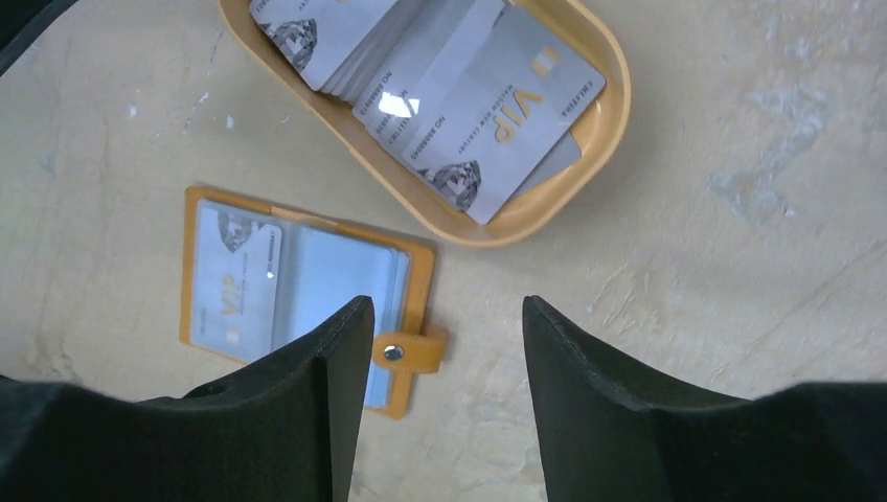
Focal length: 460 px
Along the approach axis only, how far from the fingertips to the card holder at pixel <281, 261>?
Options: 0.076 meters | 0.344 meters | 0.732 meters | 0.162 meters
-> 0.076 meters
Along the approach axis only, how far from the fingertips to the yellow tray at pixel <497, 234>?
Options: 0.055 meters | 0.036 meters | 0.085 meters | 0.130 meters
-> 0.055 meters
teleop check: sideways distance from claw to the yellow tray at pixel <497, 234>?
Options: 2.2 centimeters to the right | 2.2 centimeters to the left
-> 2.2 centimeters to the right
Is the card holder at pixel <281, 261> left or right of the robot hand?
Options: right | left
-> left
